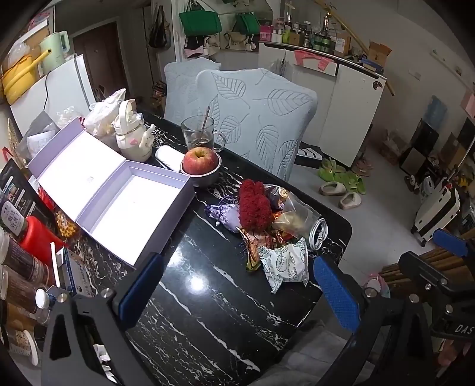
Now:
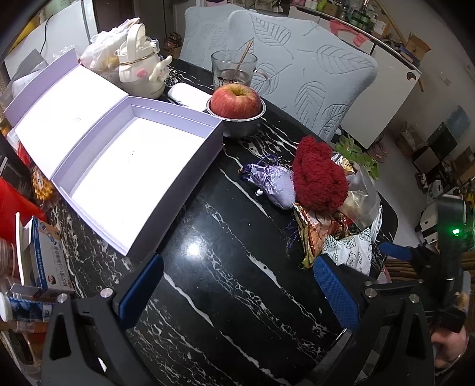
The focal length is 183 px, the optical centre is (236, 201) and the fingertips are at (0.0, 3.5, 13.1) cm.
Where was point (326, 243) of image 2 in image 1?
[260, 251]
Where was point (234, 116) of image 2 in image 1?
[197, 173]
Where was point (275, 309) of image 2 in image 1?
[234, 302]
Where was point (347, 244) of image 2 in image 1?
[279, 250]
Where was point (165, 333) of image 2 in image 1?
[159, 322]
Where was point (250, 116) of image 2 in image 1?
[209, 171]
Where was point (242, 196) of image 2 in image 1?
[208, 227]
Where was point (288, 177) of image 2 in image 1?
[235, 210]
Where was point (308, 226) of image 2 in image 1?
[248, 241]
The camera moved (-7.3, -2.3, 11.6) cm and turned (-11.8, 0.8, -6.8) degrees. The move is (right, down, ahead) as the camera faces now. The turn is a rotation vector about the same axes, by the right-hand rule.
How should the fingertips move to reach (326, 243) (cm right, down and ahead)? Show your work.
In image 1: (260, 251)
Lens distortion: too large to triangulate
Depth by eye ~ 18.6 cm
Right of the camera ~ 10.2 cm
Down from the camera ~ 4.8 cm
Offset = (right, down, depth) - fingertips = (10.2, 4.8, 18.6) - (0.0, 3.5, 13.1) = (10.2, 1.3, 5.5) cm
Would the fingertips close on that exact spot? no
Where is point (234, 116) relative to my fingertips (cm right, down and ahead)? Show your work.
In image 1: (197, 173)
Lens distortion: small
With the camera's turn undone = (197, 173) rotated by (11.8, -0.8, 6.8) degrees = (198, 128)
Disparity in x = 198 - 234 = -36 px
Pixels from centre = 198 - 236 = -38 px
Depth = (focal length * move right - pixels from centre * move ahead) / disparity = (183 * (-7.3) - (-38) * 11.6) / (-36) = (-1335.9 - (-440.8)) / (-36) = -895.1 / (-36) = 24.9 cm
Right of the camera ~ -0.3 cm
Down from the camera ~ -12.5 cm
Offset = (right, down, depth) - fingertips = (-0.3, -12.5, 24.9) - (0.0, 3.5, 13.1) = (-0.3, -16.0, 11.8) cm
Would the fingertips close on that exact spot? no
